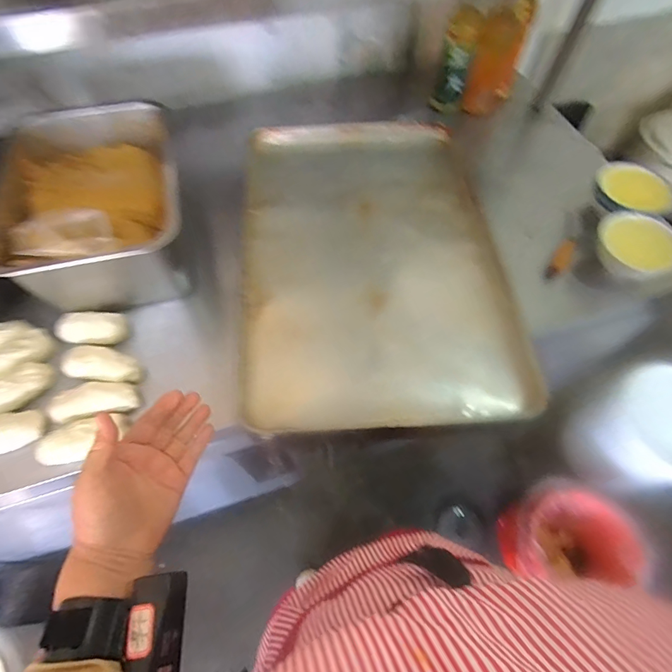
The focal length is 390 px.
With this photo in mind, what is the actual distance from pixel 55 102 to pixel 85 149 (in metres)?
0.289

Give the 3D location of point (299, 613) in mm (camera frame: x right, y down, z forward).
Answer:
(-37, 279, 396)

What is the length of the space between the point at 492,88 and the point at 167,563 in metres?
1.506

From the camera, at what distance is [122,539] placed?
0.999ft

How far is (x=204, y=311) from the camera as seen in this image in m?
0.754

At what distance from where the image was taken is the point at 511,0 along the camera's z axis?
0.812 metres

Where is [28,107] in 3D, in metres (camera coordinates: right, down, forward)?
(-0.669, -0.498, 0.858)

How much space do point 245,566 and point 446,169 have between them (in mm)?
1186

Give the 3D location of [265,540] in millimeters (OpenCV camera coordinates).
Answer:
(-214, 621, 1195)

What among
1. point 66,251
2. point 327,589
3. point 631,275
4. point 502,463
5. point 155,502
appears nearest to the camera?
point 155,502

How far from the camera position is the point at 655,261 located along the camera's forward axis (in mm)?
724

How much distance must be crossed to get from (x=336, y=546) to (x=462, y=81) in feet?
4.226

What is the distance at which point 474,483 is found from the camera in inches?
49.30

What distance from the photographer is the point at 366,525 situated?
1247mm

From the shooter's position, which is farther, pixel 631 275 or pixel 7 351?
pixel 631 275

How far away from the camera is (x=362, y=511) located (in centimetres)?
126.2

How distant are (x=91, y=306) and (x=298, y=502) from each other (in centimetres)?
86.3

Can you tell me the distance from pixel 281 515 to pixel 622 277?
1087 millimetres

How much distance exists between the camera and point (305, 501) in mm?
1261

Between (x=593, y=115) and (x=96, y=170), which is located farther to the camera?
(x=593, y=115)

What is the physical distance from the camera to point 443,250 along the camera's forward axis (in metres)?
0.655

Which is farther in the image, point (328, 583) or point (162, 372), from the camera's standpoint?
point (162, 372)

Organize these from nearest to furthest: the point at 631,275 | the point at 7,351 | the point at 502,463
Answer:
the point at 7,351 < the point at 631,275 < the point at 502,463
